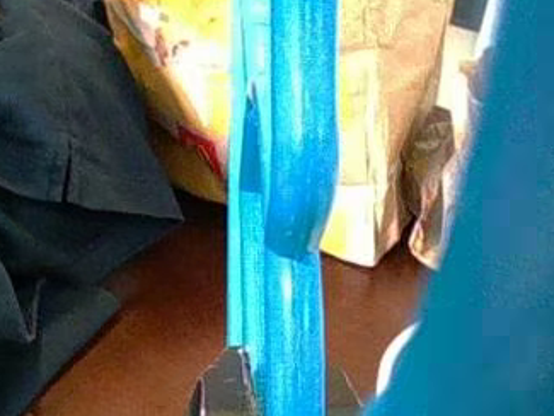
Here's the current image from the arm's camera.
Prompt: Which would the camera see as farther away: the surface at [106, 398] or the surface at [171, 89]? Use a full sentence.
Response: Comparing the surface at [171, 89] and the surface at [106, 398], the more distant object is the surface at [171, 89].

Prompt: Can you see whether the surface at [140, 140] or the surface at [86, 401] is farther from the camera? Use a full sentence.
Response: Between the surface at [140, 140] and the surface at [86, 401], the object deeper in the scene is the surface at [140, 140].

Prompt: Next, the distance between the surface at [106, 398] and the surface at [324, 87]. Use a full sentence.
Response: The real-world distance between the surface at [106, 398] and the surface at [324, 87] is approximately 0.299 m.

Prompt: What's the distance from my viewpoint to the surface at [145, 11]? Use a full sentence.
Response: From where the picture was taken, the surface at [145, 11] is about 0.384 m away.

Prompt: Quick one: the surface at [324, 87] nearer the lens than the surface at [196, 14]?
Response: Yep.

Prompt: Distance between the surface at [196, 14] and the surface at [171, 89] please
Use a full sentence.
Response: The surface at [171, 89] lies at a distance from the surface at [196, 14] of about 0.054 m.

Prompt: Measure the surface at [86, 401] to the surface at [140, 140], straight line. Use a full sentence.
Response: A string stretched from the surface at [86, 401] to the surface at [140, 140] would measure 0.152 m.

